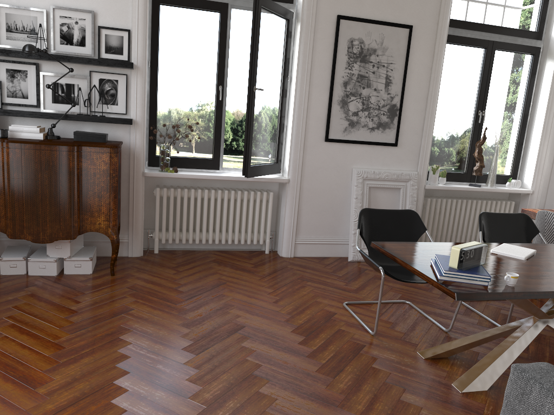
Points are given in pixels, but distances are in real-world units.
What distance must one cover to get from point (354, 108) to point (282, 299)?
2363 millimetres

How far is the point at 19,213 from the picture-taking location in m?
4.06

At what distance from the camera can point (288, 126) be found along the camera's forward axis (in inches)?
210

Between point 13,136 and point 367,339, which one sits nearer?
point 367,339

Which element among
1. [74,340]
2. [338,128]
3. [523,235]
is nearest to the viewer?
[74,340]

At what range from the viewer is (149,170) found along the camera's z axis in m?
5.04

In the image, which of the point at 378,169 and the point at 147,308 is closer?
the point at 147,308

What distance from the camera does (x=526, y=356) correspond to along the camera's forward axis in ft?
11.5

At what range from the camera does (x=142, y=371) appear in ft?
9.49

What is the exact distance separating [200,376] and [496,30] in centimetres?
537

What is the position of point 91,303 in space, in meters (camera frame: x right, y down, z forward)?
(-1.47, 0.68, 3.80)

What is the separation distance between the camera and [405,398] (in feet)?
9.30

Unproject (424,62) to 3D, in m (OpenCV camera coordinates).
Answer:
(1.67, -1.76, 5.41)

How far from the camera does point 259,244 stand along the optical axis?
227 inches

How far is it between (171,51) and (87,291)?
259cm

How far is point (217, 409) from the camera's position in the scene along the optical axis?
258 cm

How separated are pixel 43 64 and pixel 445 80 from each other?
445 centimetres

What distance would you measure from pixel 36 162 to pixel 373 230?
2.87 metres

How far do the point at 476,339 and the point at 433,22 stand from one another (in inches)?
143

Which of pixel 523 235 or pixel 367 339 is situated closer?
pixel 367 339

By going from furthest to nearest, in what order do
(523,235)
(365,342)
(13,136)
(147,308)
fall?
(523,235)
(13,136)
(147,308)
(365,342)

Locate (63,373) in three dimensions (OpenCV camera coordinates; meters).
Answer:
(-1.25, 0.91, 2.81)

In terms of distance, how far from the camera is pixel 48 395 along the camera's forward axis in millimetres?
2588
